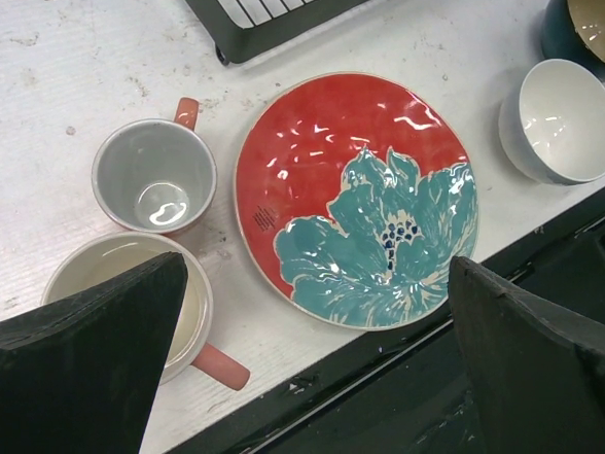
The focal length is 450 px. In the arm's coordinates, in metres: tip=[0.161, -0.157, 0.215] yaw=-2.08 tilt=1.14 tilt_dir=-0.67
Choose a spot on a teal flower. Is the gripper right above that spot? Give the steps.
Teal flower: at (355, 197)
Spot straight below the gripper: (238, 293)
Offset right in the picture ≈ 0.093 m
Offset up in the picture ≈ 0.082 m
Picture right, in the arm's axes = (cos(yaw), sin(yaw)) = (cos(-2.08), sin(-2.08)) = (-0.487, -0.873)
Picture up, in the arm's axes = (-sin(yaw), cos(yaw)) = (0.873, -0.487)
Move = offset right × picture right + offset up × picture up = 0.093 × (-0.487, -0.873) + 0.082 × (0.873, -0.487) = (0.026, -0.121) m
Goal = tip + move = (0.161, -0.157) + (0.026, -0.121) = (0.187, -0.278) m
Distance to move = √(0.026² + (-0.121)²) = 0.124 m
Lined up (within 0.02 m)? 0.124 ≥ 0.02, so no
